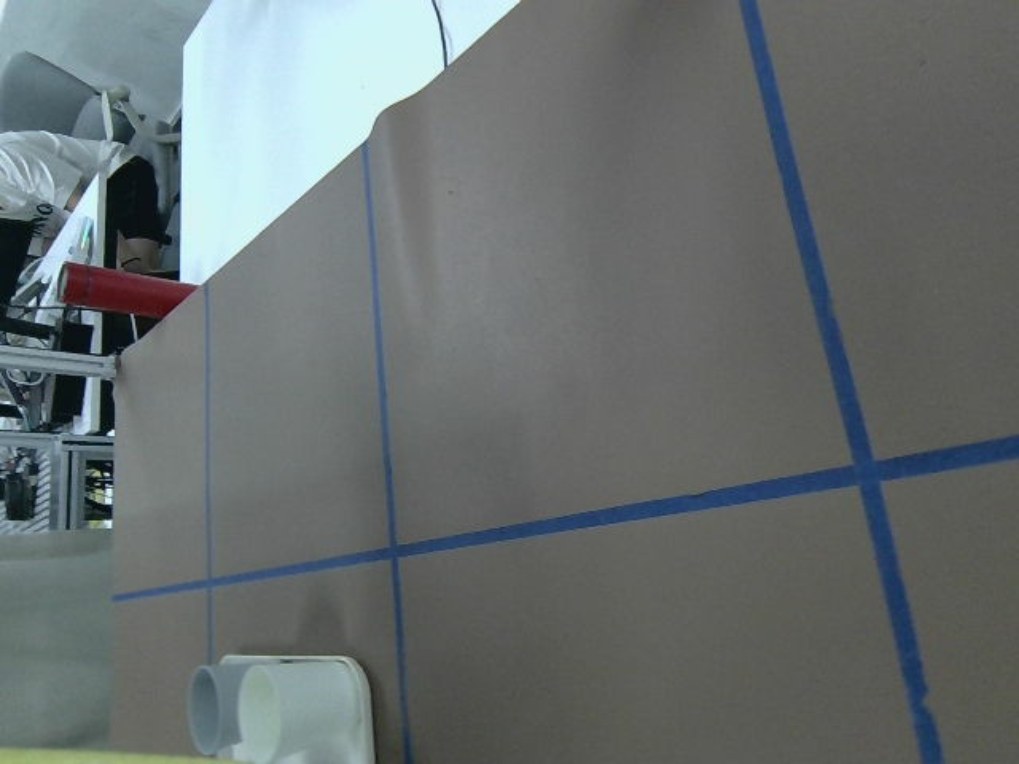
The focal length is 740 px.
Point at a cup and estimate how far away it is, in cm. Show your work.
Pixel: (298, 707)
Opposite edges: (240, 715), (359, 707)
Span in the image = √((359 − 240)² + (715 − 707)²) = 119 px
Physical span ≈ 10.0 cm
Distance = focal length × physical span / span in the image = 740 × 10.0 / 119 = 62.2 cm
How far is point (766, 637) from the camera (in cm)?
38.0
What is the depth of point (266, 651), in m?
0.78
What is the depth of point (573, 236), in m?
0.51
